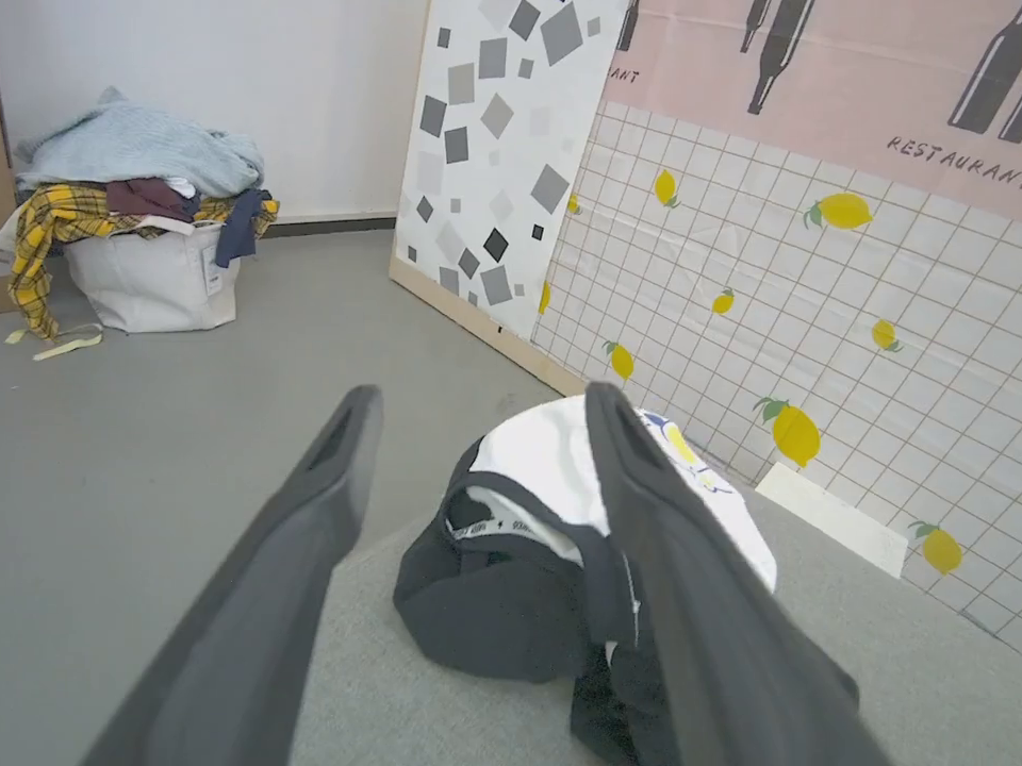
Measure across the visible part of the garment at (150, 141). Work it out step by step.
Actual size ≈ 44.9 cm
Edge pixels: (40, 136), (257, 147)
Size in pixels = √((257 − 40)² + (147 − 136)²) = 217 px
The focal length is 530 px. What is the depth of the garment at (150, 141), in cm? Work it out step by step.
Distance = focal length × actual size ÷ size in pixels = 530 × 44.9 ÷ 217 = 109.7 cm
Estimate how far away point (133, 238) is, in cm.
105.4
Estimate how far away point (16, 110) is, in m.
1.169
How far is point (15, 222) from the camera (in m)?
1.030
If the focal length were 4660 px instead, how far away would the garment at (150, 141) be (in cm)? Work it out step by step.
Distance = focal length × actual size ÷ size in pixels = 4660 × 44.9 ÷ 217 = 964.2 cm
